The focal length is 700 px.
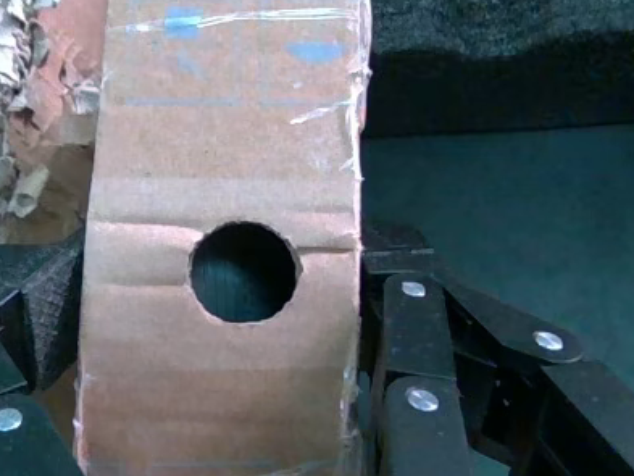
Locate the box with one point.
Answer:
(228, 263)

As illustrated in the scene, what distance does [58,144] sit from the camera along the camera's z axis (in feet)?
0.80

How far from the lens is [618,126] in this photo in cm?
45.8

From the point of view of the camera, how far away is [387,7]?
389mm

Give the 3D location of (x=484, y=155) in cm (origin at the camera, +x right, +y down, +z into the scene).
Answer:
(10.3, -5.3, 46.7)

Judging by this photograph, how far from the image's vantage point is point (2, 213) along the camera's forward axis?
23.6 centimetres

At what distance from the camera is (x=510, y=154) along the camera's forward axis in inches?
18.26

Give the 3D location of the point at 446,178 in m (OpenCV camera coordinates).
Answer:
(0.079, -0.039, 0.468)

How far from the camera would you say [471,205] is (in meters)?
0.46

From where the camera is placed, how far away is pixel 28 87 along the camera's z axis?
0.23 metres

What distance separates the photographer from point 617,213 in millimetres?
447
